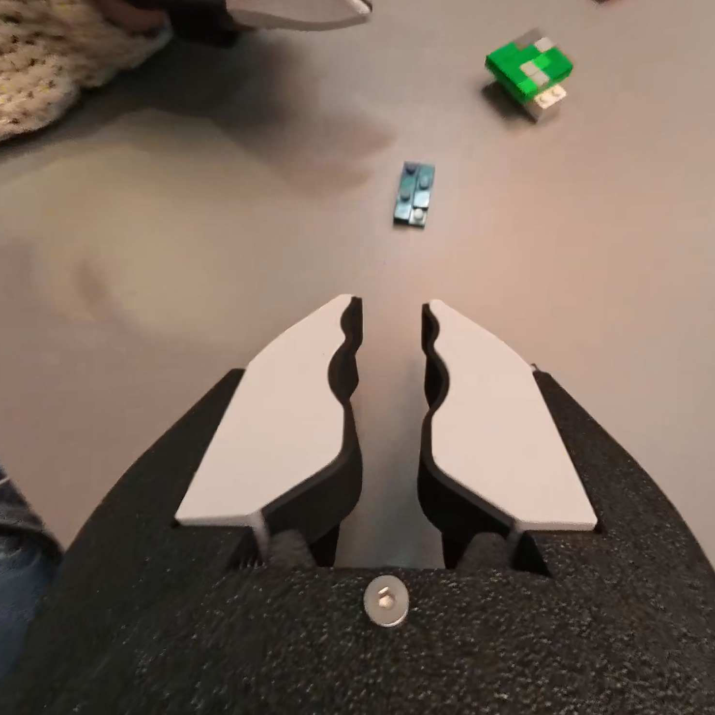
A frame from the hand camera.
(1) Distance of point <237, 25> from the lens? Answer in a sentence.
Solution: The camera is separated from point <237, 25> by 17 cm.
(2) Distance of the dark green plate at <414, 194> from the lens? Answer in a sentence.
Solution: The camera is separated from the dark green plate at <414, 194> by 19 cm.
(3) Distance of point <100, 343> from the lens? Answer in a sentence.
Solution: The camera is separated from point <100, 343> by 19 cm.
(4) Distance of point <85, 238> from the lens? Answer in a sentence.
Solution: The camera is separated from point <85, 238> by 21 cm.
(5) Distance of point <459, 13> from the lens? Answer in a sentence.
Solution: The camera is separated from point <459, 13> by 21 cm.
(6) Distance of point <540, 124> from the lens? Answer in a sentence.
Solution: The camera is separated from point <540, 124> by 19 cm.
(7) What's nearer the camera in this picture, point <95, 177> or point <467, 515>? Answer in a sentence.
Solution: Weighing point <95, 177> against point <467, 515> for camera distance, the nearer is point <467, 515>.
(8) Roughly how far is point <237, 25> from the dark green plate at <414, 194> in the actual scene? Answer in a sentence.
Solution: The distance from point <237, 25> to the dark green plate at <414, 194> is 11 cm.
